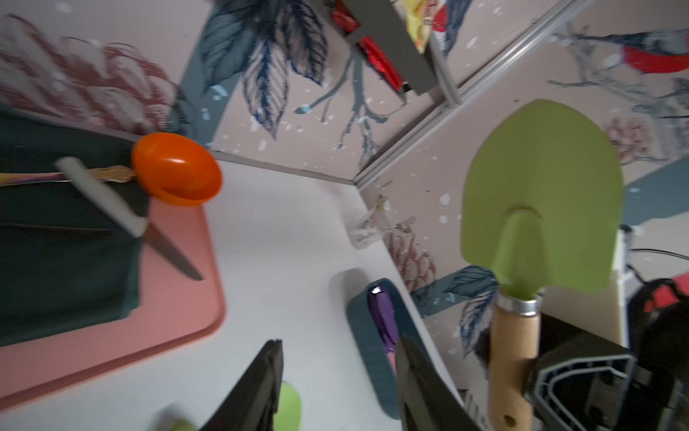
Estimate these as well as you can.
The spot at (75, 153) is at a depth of 30 centimeters.
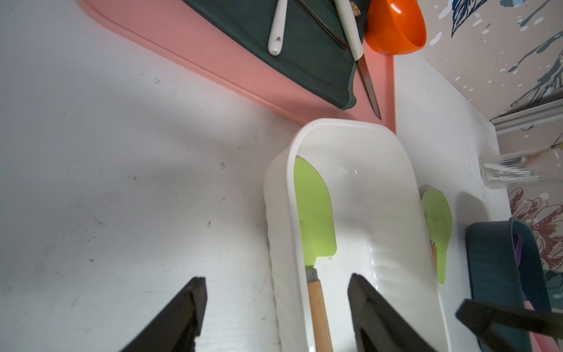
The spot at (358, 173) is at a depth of 26 centimeters.
